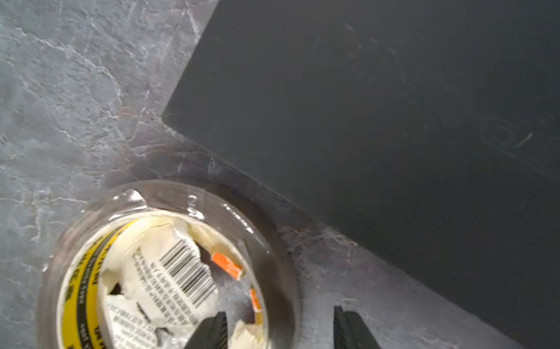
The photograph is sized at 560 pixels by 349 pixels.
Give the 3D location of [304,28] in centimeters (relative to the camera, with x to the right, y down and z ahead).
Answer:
(0.8, -4.5, 10.4)

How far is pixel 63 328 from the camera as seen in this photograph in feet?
0.416

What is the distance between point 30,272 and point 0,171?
0.149 feet

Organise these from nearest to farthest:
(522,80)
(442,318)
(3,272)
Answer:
(522,80) < (442,318) < (3,272)

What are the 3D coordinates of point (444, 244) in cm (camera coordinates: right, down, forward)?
(5.1, 2.0, 10.0)

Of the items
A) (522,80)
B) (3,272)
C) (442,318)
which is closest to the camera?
(522,80)

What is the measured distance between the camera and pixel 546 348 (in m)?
0.097

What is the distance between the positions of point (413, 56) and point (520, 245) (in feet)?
0.207

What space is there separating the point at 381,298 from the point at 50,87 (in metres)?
0.164

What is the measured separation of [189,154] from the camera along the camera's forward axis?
0.446 ft

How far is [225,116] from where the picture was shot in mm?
108

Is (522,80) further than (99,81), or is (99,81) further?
(99,81)

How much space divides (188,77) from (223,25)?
21 millimetres

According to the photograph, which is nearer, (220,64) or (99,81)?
(220,64)

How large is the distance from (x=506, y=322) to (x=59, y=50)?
0.642 feet

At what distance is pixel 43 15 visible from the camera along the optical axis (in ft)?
0.466

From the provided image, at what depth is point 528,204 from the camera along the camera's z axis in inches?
3.84

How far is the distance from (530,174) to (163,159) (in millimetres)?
132

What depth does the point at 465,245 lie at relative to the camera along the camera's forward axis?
0.100 m

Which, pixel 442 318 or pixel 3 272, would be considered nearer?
pixel 442 318

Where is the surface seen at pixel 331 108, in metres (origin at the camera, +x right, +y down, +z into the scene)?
(0.017, -0.021, 0.104)

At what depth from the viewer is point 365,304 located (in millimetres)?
127

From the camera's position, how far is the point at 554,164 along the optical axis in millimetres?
96
